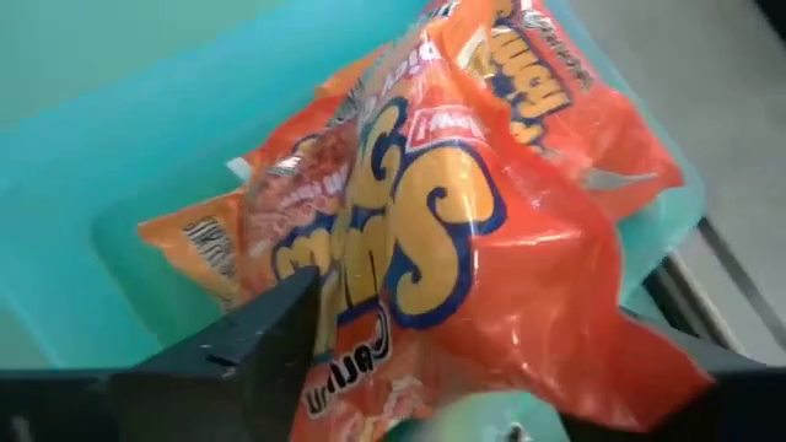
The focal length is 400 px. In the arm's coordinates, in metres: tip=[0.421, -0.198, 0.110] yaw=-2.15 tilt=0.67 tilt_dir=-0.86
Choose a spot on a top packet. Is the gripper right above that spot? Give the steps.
Top packet: pixel (467, 233)
Spot straight below the gripper: (429, 289)
Gap right in the image ≈ -0.006 m (measured parallel to the ground, though from here the point appears right of the landing spot)
Gap up in the image ≈ 0.006 m
Image right, in the arm's axes = (cos(yaw), sin(yaw)) = (cos(-2.15), sin(-2.15)) = (-0.547, -0.837)
Image up, in the arm's axes = (-sin(yaw), cos(yaw)) = (0.837, -0.547)
Move = gap right * image right + gap up * image up = -0.006 * (-0.547, -0.837) + 0.006 * (0.837, -0.547) = (0.008, 0.002) m
New position = tip + move = (0.421, -0.198) + (0.008, 0.002) = (0.429, -0.196) m
Length of the move = sqrt(0.008^2 + 0.002^2) = 0.008 m
Lined up (within 0.02 m)? 0.008 < 0.02, so yes
